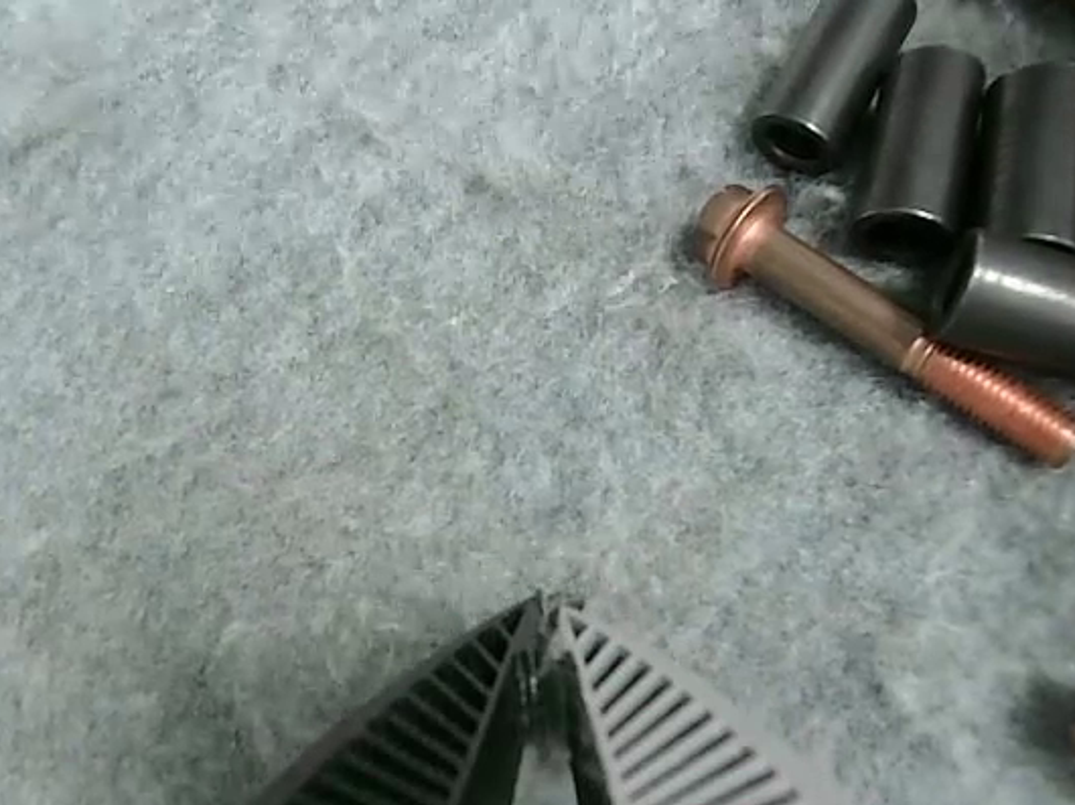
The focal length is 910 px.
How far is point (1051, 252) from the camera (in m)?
0.139
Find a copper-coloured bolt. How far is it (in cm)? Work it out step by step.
Pixel: (745, 238)
Opposite edges: (708, 205), (1034, 457)
Size in pixels = √((1034 - 708)² + (457 - 205)²) = 412 px
Real size ≈ 7.0 cm
Distance from the camera = focal length × real size / size in pixels = 910 × 7.0 / 412 = 15.5 cm
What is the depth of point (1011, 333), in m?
0.138
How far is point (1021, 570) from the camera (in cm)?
14.2
